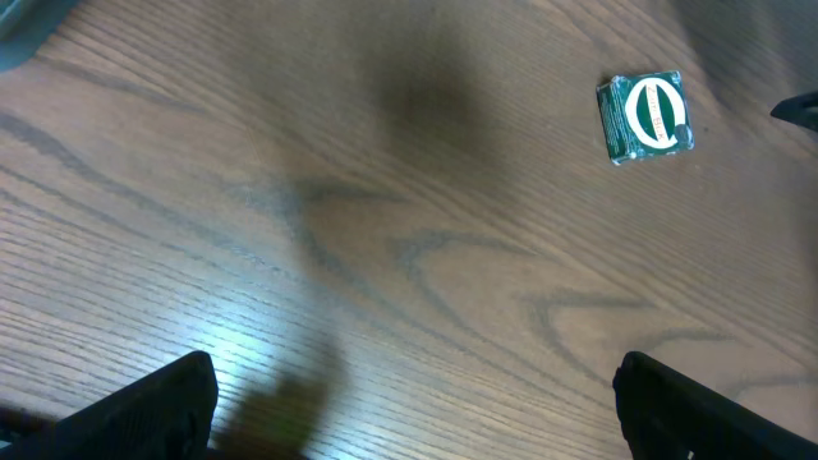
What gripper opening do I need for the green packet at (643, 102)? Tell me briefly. For the green packet at (643, 102), the width is 6.7 cm.
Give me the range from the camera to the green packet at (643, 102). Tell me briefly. The green packet at (643, 102) appears at a camera distance of 31.6 cm.
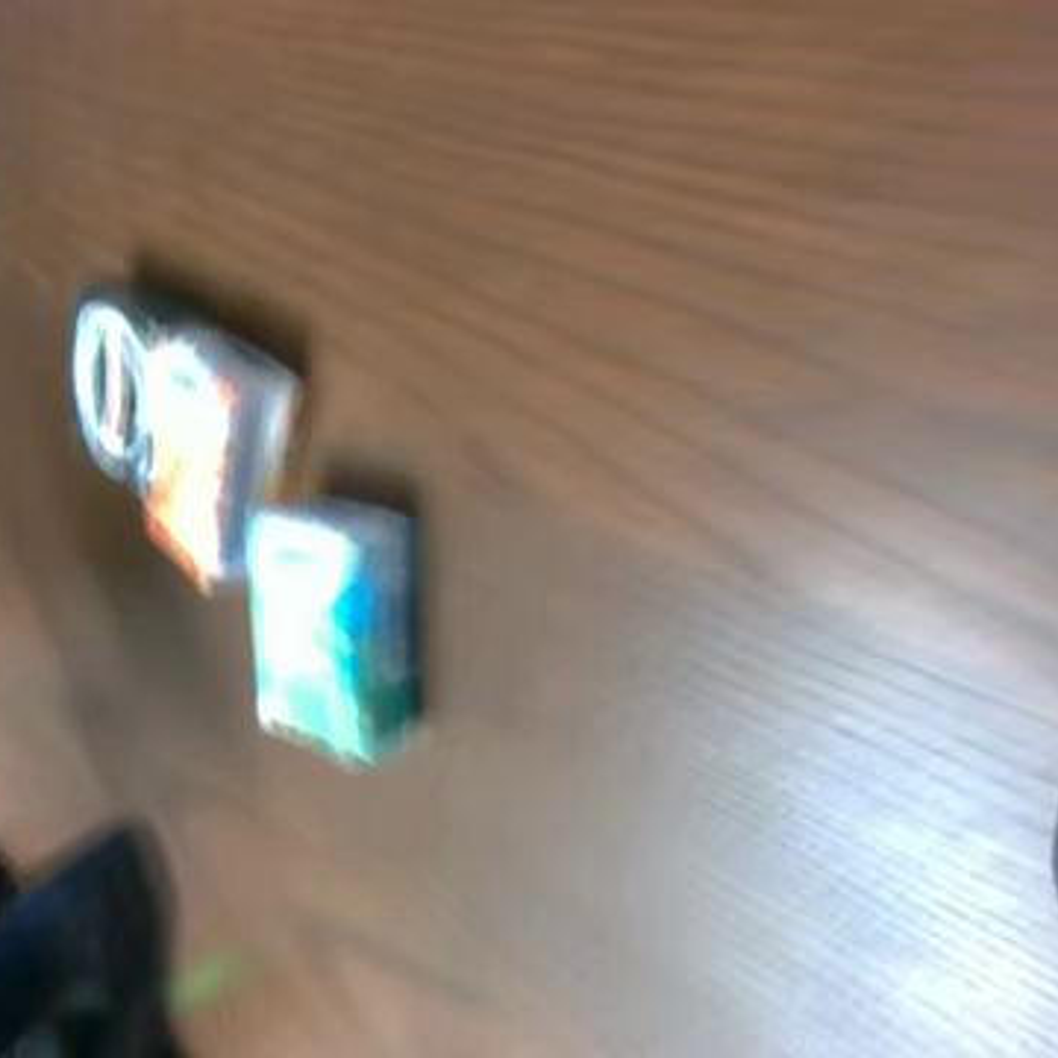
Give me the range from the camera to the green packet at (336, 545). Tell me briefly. The green packet at (336, 545) appears at a camera distance of 27.7 cm.
